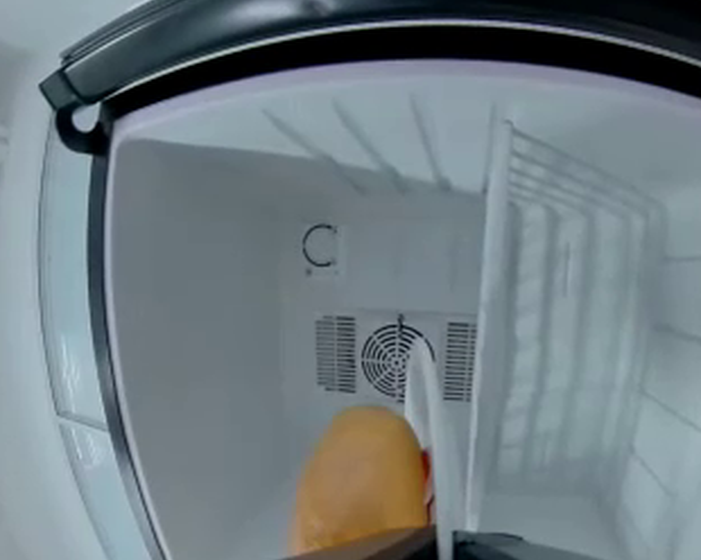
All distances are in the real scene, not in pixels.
Tell me the distance between the spot at (489, 170) and the spot at (150, 168).
around 9.3 inches
The spot at (489, 170) and the spot at (559, 385): how much farther off is the second one?
around 2.2 inches
farther from camera: the spot at (546, 285) or the spot at (659, 554)?
the spot at (546, 285)
Depth order question: does the spot at (202, 398) come after the spot at (335, 141) going away from the camera?
yes
Camera distance of the spot at (150, 168)?
around 9.0 inches
Please compute the straight-line distance between the spot at (659, 554) and the spot at (202, 398).
around 16.1 inches
Between the spot at (546, 285) and the spot at (335, 141), how far is it?
around 9.5 inches
